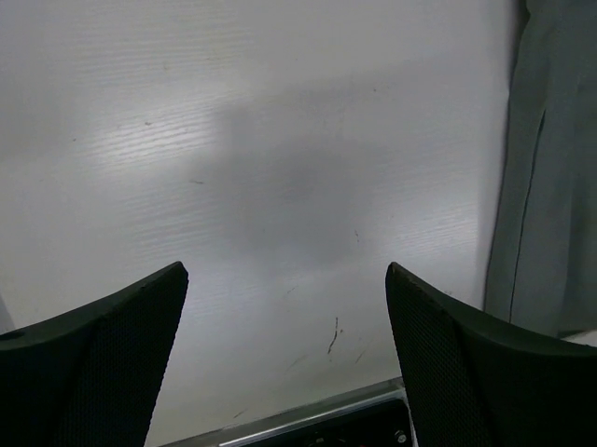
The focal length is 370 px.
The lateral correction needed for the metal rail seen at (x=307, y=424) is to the right.
